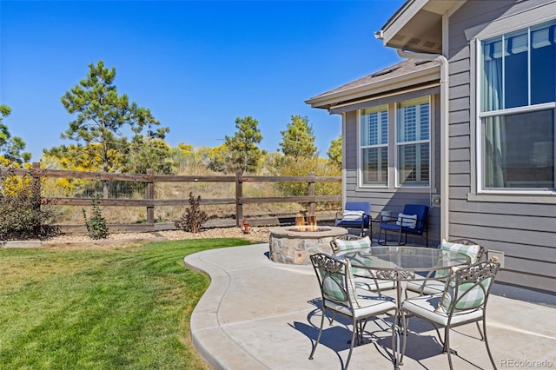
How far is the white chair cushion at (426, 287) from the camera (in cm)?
380.3
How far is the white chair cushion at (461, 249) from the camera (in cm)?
355.7
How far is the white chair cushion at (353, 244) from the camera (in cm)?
380.7
